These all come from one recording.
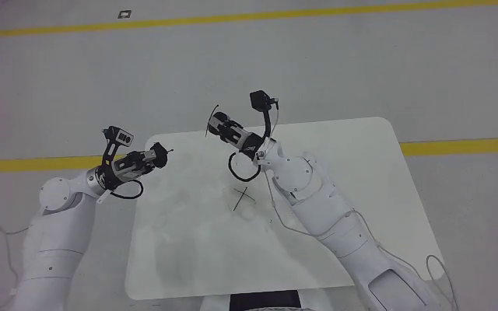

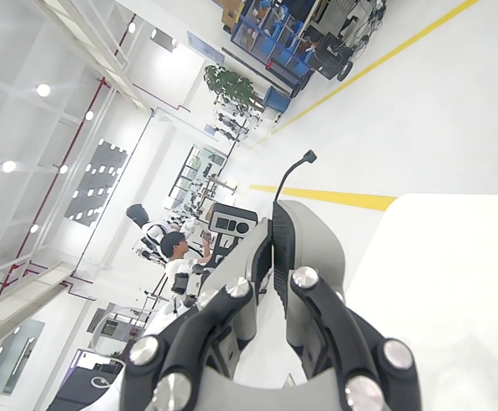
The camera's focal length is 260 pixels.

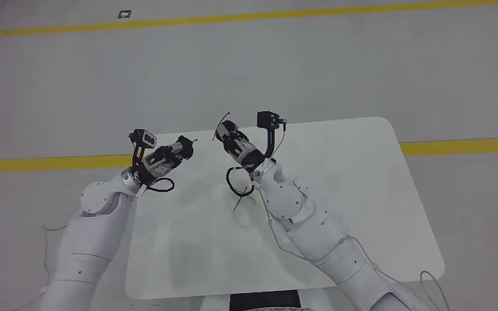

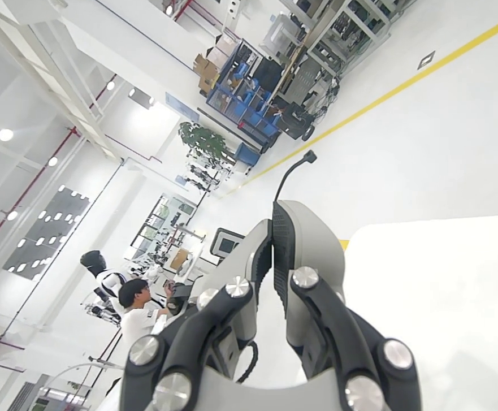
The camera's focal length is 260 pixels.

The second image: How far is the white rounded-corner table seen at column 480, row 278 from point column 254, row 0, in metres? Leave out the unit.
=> 5.30
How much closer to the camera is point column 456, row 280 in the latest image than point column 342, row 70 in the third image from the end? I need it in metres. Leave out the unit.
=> 2.98
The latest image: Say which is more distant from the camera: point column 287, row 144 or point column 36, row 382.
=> point column 36, row 382
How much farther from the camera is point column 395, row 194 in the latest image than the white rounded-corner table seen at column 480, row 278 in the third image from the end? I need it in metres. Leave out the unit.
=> 1.21
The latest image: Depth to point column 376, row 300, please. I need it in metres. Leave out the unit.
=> 0.41
